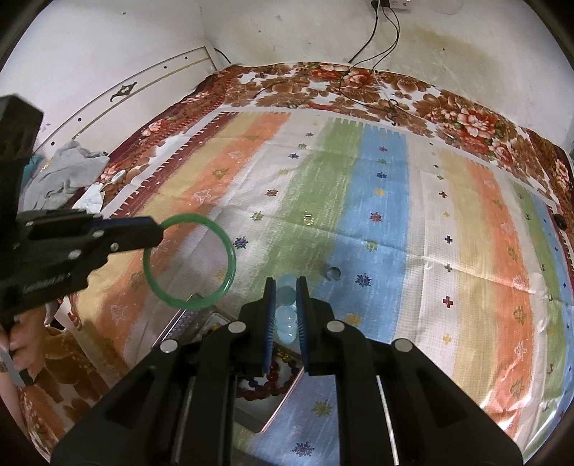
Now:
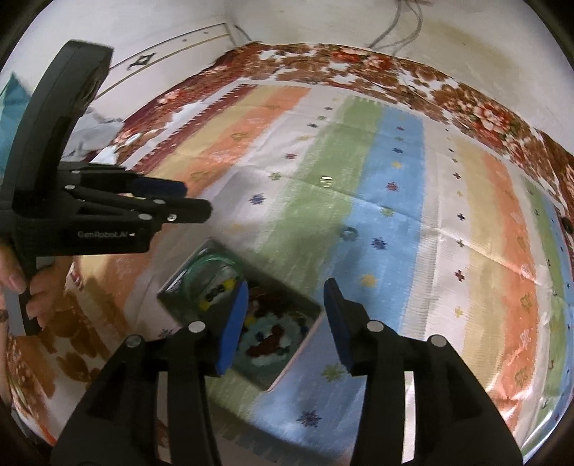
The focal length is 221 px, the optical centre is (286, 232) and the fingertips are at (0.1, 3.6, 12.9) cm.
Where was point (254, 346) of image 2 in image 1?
[251, 391]
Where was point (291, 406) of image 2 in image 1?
[285, 439]
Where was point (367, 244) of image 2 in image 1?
[352, 282]
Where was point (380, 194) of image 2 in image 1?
[364, 227]
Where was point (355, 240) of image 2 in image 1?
[340, 279]
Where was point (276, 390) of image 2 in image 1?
[271, 426]
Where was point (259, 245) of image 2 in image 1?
[245, 291]
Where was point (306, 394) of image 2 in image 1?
[298, 428]
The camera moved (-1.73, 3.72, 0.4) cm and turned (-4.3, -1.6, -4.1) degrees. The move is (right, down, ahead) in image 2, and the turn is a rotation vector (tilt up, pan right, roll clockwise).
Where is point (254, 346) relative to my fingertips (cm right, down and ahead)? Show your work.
Match in image 1: (251, 391)
Lens distortion: too large to triangulate
Depth by eye ≈ 20.9 cm
Right of the camera ≈ -3.4 cm
Down from the camera ≈ 12.1 cm
Offset = (right, down, depth) - fingertips = (-3.4, 12.1, 20.9) - (0.1, 3.6, 12.9) = (-3.5, 8.5, 8.0) cm
Is that point where the fingertips would close? no
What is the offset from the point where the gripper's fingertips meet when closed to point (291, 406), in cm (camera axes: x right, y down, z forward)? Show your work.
Match in image 1: (285, 439)
Lens distortion: too large to triangulate
Depth by eye ≈ 17.7 cm
Right of the camera ≈ 0.4 cm
Down from the camera ≈ 18.2 cm
Offset = (right, down, depth) - fingertips = (0.4, 18.2, 17.7) - (0.1, 3.6, 12.9) = (0.3, 14.6, 4.8) cm
Is that point where the fingertips would close? no
